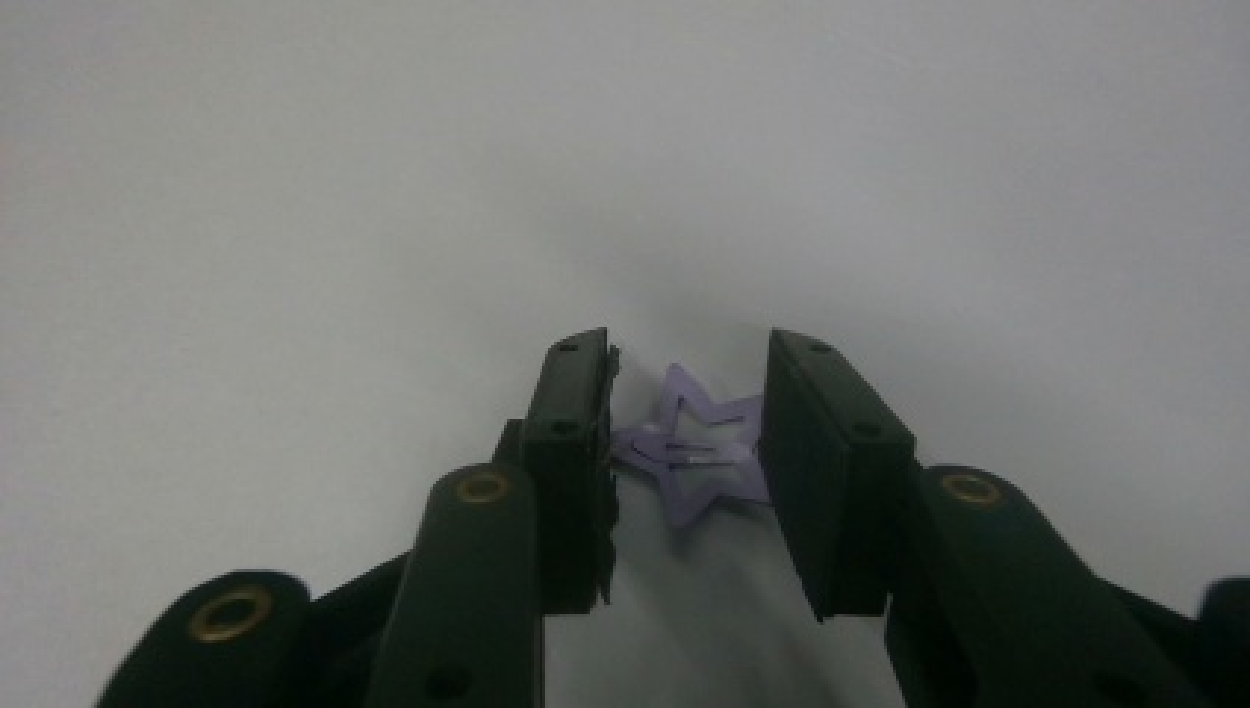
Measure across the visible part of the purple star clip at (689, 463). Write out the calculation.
Physical size ≈ 2.8 cm
Edges: (683, 366), (693, 522)
Size in the image = √((693 - 683)² + (522 - 366)²) = 156 px
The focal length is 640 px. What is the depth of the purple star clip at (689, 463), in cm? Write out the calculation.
Distance from the camera = focal length × physical size / size in the image = 640 × 2.8 / 156 = 11.5 cm
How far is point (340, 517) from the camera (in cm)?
10.6
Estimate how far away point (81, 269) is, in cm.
12.7
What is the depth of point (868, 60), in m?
0.155
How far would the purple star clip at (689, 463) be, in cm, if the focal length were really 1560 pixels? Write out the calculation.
Distance from the camera = focal length × physical size / size in the image = 1560 × 2.8 / 156 = 28.0 cm
